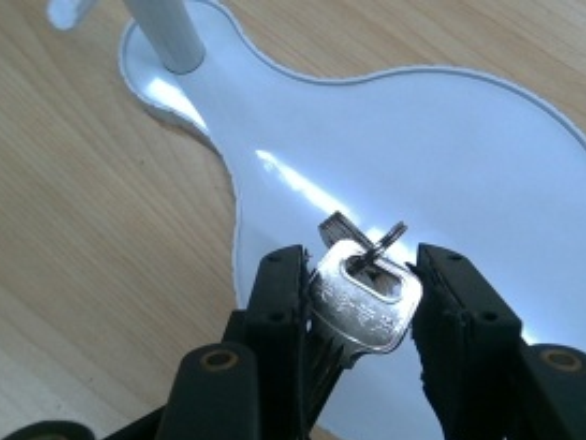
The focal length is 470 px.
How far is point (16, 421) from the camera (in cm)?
20.7
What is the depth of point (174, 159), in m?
0.218
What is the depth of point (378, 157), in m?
0.204
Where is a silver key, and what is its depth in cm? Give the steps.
Pixel: (361, 316)
Endpoints: (310, 282), (405, 334)
Apparent size = √((405 − 310)² + (334 − 282)²) = 108 px
Real size ≈ 2.1 cm
Depth = focal length × real size ÷ apparent size = 470 × 2.1 ÷ 108 = 9.1 cm
